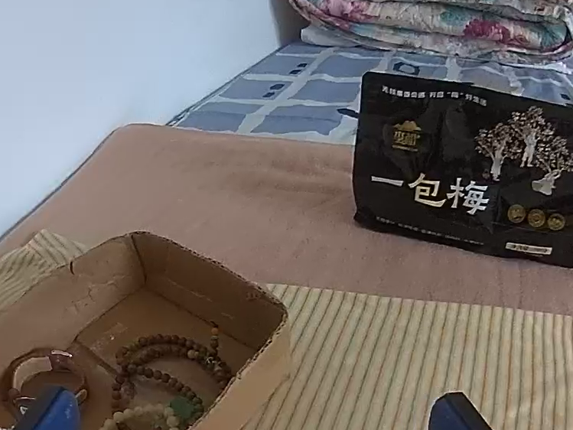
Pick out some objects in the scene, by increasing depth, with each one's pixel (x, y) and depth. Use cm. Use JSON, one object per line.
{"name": "brown bangle bracelet", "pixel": [37, 362], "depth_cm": 32.7}
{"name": "beaded bracelet", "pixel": [132, 358], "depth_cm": 34.0}

